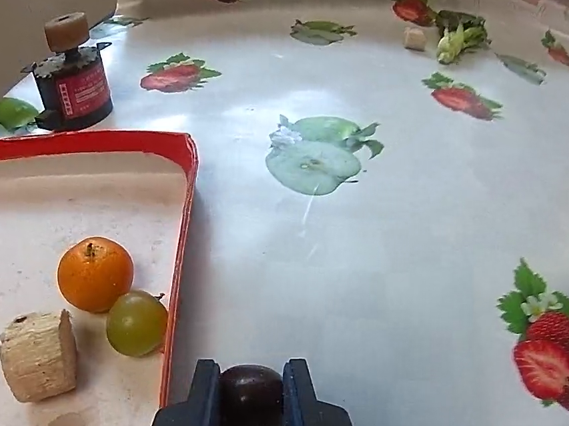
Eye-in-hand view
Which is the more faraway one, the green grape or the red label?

the red label

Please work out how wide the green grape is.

1.0 in

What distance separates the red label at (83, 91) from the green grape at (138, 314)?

8.3 in

